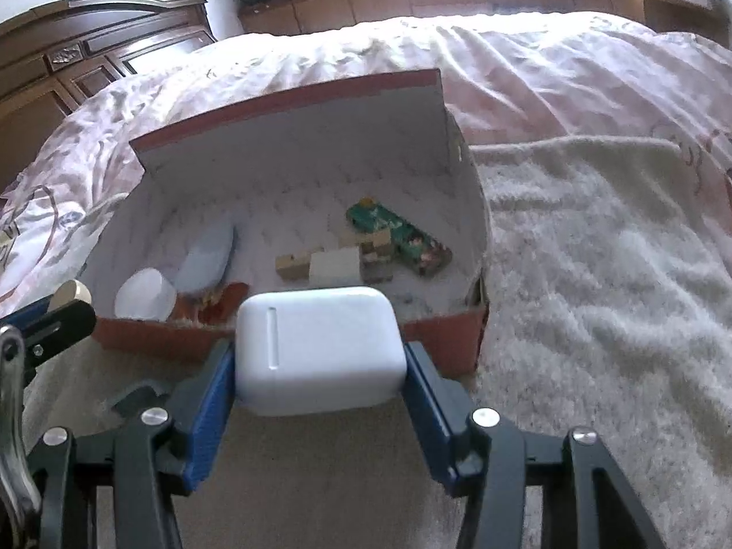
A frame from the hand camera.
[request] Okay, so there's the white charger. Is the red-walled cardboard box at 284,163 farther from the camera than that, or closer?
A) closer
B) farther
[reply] B)
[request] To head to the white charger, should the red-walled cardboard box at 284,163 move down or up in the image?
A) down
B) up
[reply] A)
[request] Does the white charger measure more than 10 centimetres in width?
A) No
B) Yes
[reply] A)
